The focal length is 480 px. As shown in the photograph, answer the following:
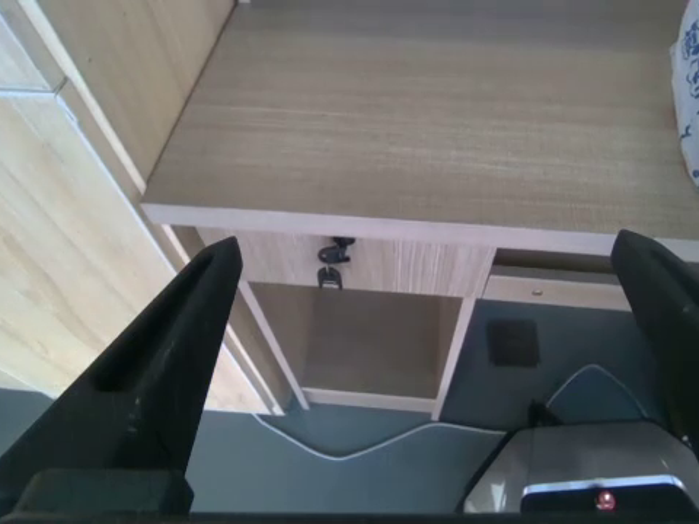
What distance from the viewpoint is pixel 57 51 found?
31.5 cm

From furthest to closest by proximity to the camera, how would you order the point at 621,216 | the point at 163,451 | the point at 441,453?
the point at 441,453 > the point at 621,216 > the point at 163,451

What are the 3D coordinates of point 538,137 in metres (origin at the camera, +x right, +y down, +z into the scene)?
(0.173, -0.113, 0.427)

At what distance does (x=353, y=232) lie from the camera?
0.393 m

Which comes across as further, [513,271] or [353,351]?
[353,351]

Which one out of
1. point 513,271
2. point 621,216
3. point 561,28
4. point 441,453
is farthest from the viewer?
point 441,453

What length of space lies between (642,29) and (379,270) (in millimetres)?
406

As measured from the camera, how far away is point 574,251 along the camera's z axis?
381 millimetres

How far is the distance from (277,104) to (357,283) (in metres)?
0.190

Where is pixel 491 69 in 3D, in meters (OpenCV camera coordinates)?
(0.147, -0.198, 0.485)

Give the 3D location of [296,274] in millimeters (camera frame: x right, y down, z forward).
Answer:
(-53, 13, 488)

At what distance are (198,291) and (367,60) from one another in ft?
1.474

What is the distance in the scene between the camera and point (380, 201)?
1.284 ft

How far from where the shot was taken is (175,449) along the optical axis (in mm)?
93

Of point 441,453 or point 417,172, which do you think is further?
point 441,453

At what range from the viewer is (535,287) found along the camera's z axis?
465mm

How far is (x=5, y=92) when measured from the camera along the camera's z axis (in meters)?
0.323

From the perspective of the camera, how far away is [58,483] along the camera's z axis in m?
0.068

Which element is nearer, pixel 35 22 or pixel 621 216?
pixel 35 22

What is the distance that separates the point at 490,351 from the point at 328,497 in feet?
1.435

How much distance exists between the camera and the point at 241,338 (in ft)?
2.169

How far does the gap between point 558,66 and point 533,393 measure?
685mm

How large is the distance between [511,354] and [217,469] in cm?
63.7
